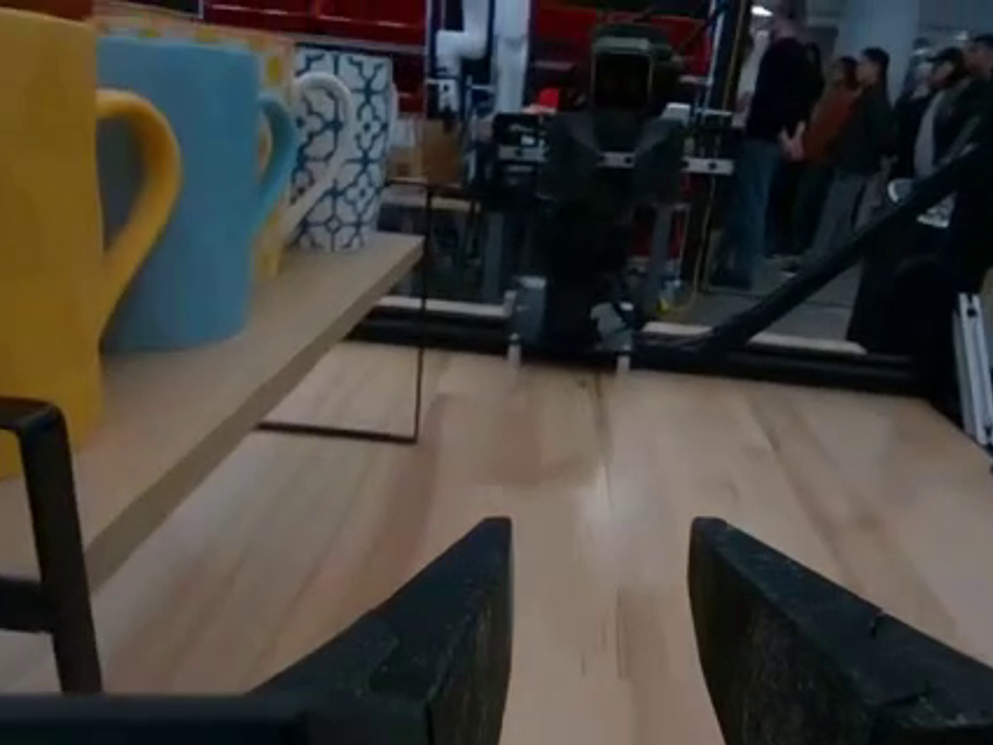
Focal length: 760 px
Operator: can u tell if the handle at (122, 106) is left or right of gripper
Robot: Left.
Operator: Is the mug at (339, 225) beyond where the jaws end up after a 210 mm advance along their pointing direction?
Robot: Yes.
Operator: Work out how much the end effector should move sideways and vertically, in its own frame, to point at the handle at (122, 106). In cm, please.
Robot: 12.5 cm left, 6.8 cm up.
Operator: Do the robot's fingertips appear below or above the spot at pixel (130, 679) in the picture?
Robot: Above.
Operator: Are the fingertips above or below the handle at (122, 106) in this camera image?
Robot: Below.
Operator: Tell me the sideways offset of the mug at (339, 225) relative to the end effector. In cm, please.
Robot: 12.7 cm left.
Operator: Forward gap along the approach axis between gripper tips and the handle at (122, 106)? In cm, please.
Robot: 12.3 cm.
